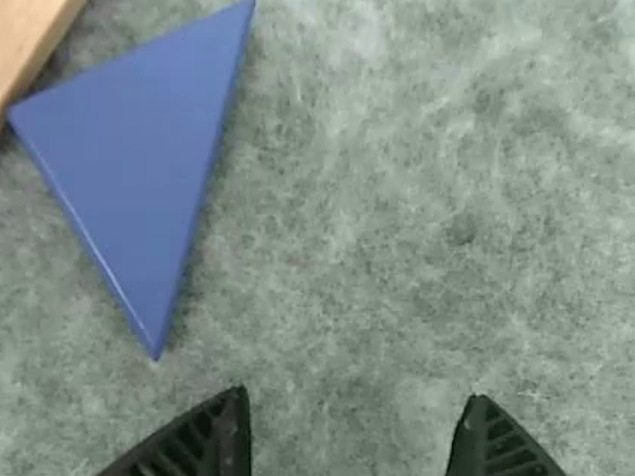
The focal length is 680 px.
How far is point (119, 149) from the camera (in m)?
0.114
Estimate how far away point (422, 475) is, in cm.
13.7
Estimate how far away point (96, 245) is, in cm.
11.3
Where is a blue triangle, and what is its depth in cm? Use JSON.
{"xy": [120, 138], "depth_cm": 11.4}
